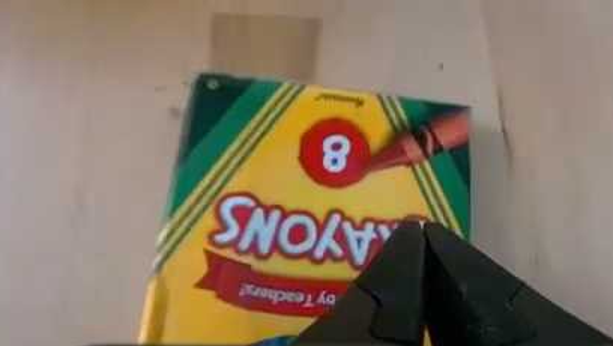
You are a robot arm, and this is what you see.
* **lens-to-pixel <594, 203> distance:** 13.0 centimetres
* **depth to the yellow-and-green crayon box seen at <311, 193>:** 11.3 centimetres
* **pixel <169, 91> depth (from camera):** 13.7 centimetres
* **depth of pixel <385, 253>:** 8.7 centimetres
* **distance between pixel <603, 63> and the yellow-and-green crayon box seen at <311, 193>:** 10.7 centimetres
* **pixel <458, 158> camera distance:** 11.8 centimetres
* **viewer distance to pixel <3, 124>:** 13.3 centimetres
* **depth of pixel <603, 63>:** 14.5 centimetres
